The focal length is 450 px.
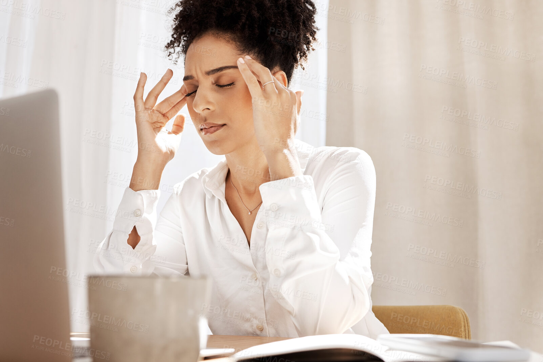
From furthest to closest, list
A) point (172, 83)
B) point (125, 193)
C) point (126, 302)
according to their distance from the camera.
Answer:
point (172, 83)
point (125, 193)
point (126, 302)

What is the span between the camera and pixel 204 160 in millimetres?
2458

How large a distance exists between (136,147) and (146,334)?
2597 mm

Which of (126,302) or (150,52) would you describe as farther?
(150,52)

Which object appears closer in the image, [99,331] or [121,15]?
[99,331]

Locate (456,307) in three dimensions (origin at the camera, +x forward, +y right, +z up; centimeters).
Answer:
(120, 50, -34)

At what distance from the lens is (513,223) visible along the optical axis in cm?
197

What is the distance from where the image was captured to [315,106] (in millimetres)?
2309

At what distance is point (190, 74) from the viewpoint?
1.27m

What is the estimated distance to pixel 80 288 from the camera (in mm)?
2834

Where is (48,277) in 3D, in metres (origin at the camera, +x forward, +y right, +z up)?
(0.35, -0.17, -0.08)

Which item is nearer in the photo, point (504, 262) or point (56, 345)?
point (56, 345)

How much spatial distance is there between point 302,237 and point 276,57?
0.68 metres

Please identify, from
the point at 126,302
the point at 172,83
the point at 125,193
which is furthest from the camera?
the point at 172,83

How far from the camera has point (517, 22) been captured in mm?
2071

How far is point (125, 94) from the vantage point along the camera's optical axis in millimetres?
2747

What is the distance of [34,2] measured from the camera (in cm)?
293

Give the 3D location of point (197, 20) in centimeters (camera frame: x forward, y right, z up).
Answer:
(135, -22, 48)

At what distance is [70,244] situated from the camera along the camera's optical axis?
271 cm

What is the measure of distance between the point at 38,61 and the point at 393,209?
2.35 meters

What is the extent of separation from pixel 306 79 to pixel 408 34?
55 centimetres

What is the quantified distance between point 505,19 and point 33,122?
7.43 ft

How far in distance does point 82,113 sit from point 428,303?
7.30 feet
